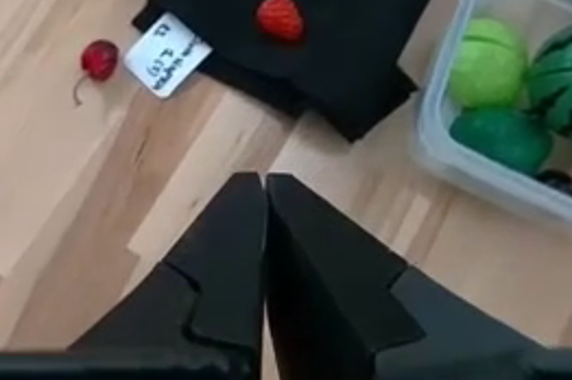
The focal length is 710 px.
From the look of it, the red berry at pixel [280, 16] is 0.407 m from the camera.
To grasp the small white tag, the gripper must open about 0.040 m.
Between the small white tag at pixel [164, 57] and the red berry at pixel [280, 16], the distance is 0.071 m.
The range from the camera to the small white tag is 0.414 m.
